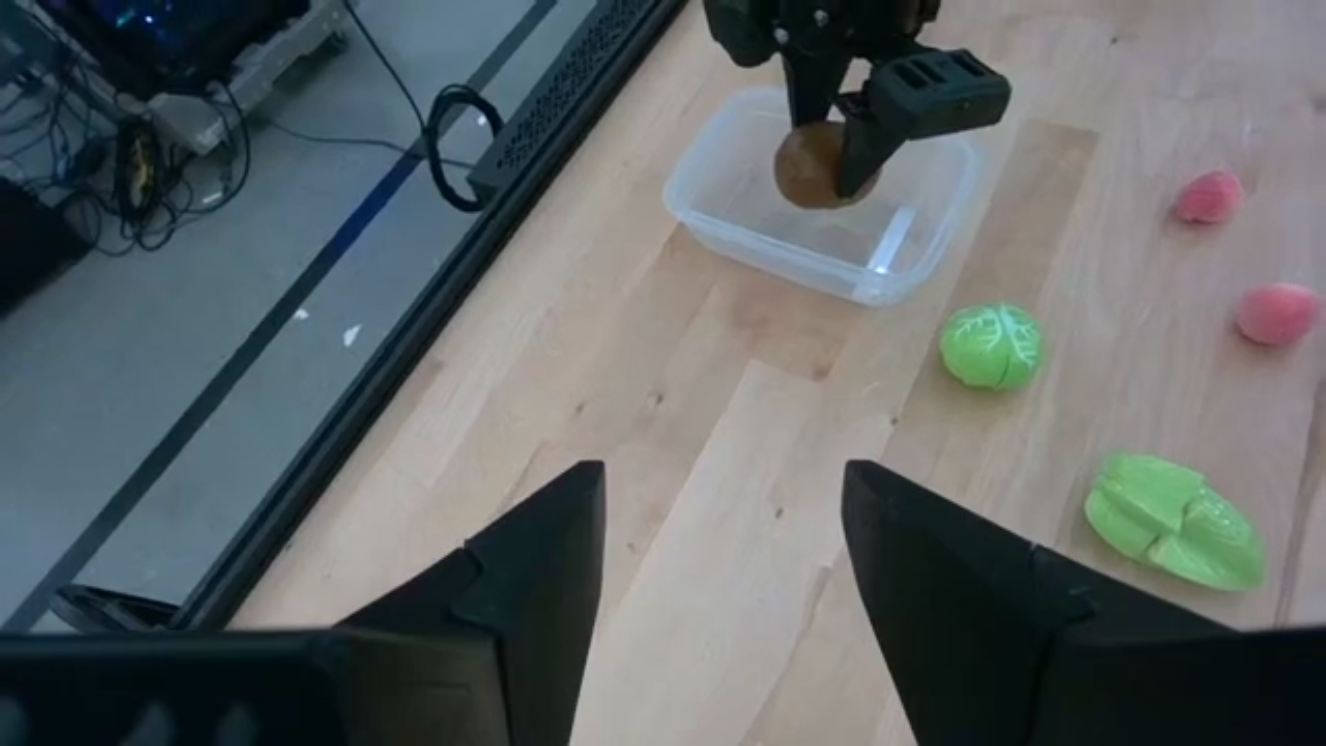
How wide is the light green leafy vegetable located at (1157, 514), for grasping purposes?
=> 0.046 m
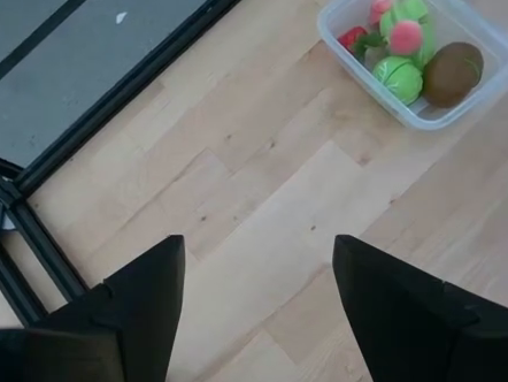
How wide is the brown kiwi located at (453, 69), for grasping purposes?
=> 0.046 m
